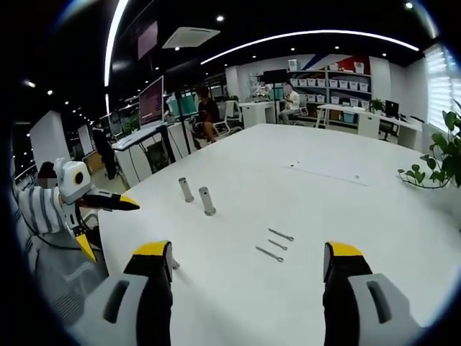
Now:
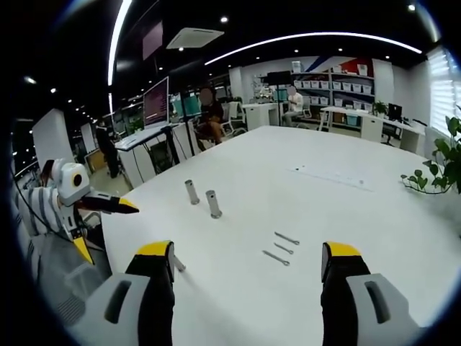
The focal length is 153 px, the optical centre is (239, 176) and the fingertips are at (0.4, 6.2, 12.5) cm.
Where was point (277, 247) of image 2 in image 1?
[271, 243]
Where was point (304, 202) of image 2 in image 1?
[299, 198]
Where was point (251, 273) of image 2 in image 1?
[244, 270]
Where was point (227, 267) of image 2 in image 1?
[221, 264]
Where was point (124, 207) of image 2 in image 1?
[125, 204]
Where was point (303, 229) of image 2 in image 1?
[298, 225]
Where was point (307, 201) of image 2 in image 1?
[302, 197]
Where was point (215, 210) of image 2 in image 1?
[208, 207]
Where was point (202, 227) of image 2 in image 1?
[197, 224]
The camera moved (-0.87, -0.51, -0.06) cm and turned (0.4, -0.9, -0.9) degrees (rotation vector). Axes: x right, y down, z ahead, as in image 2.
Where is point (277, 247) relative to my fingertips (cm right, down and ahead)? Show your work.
In image 1: (271, 243)
Lens distortion: small
Corrected for the turn = (271, 243) rotated by (-0.4, 0.9, 0.9) degrees = (273, 245)
Shift in x = 273 - 277 = -4 px, too small to triangulate
Depth: about 24.8 cm
Right of the camera: about 6.8 cm
Down from the camera: about 12.6 cm
Offset = (right, down, depth) - fingertips = (6.8, 12.6, 24.8) - (0.4, 6.2, 12.5) = (6.4, 6.4, 12.3) cm
Between the fingers? no
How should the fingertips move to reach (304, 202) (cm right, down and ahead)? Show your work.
In image 1: (299, 198)
Lens distortion: small
Corrected for the turn = (299, 198) rotated by (-0.4, 0.9, 0.9) degrees = (301, 200)
Shift in x = 301 - 304 = -3 px, too small to triangulate
Depth: about 33.8 cm
Right of the camera: about 15.3 cm
Down from the camera: about 6.2 cm
Offset = (right, down, depth) - fingertips = (15.3, 6.2, 33.8) - (0.4, 6.2, 12.5) = (14.9, 0.0, 21.3) cm
Between the fingers? no
